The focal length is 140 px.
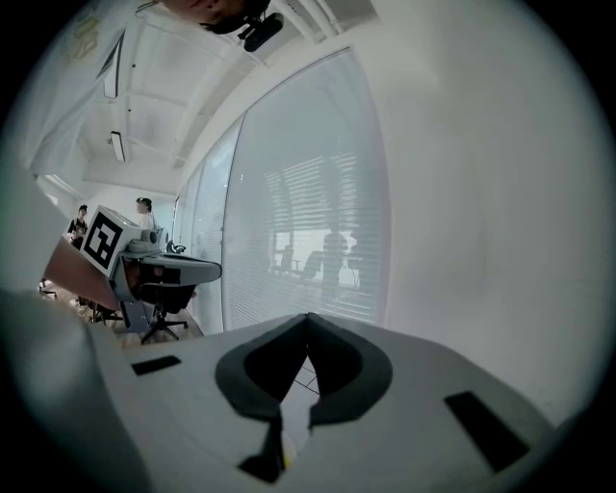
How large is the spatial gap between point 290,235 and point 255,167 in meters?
0.548

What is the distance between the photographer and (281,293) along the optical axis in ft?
2.085

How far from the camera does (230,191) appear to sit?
39.11 inches

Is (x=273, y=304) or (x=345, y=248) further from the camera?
(x=273, y=304)

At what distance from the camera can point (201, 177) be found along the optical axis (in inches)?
62.87

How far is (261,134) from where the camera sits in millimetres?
826

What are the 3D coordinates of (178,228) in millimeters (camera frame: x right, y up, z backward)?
(-2628, 316, -2390)

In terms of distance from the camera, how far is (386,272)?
0.390m

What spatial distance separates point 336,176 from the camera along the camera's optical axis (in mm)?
503

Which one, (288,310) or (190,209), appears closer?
(288,310)

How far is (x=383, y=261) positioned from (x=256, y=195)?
0.723m

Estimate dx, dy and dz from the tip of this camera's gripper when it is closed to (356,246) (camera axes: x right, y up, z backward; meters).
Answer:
(0.166, 0.044, -0.347)

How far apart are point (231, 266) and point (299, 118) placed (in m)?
0.989

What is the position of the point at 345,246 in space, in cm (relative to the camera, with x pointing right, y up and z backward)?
(12.7, -1.0, -47.6)

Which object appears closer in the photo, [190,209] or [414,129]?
[414,129]

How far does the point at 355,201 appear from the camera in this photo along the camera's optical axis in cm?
46.0

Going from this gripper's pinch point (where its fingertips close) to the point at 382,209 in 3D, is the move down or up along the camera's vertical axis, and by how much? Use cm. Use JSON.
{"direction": "up", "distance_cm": 15.9}

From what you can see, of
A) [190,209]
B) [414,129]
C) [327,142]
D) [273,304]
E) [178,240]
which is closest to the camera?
[414,129]

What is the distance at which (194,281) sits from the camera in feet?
0.510

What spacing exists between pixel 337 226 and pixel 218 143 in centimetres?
184.9

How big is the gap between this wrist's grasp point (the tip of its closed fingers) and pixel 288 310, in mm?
561

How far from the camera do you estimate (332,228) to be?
50.6cm

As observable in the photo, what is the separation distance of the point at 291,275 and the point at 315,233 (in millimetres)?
210

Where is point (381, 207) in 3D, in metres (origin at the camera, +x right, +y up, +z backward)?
(0.227, 0.112, -0.407)

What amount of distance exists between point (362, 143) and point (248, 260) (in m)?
0.784

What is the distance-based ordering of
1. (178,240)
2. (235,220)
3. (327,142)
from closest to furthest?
(327,142)
(235,220)
(178,240)

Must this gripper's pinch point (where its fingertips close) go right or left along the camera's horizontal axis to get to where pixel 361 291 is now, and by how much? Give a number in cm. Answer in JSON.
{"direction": "right", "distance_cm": 18.0}
